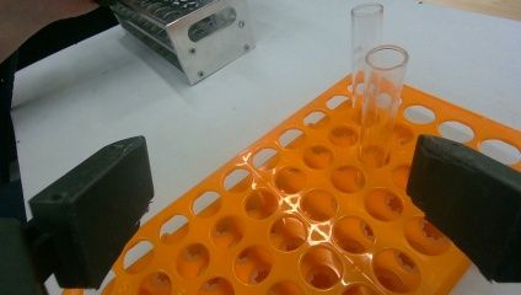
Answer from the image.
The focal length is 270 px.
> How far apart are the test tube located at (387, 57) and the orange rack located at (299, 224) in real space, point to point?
3.5 in.
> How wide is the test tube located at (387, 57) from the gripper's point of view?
0.6 in.
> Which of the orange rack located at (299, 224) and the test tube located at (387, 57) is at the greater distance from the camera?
The orange rack.
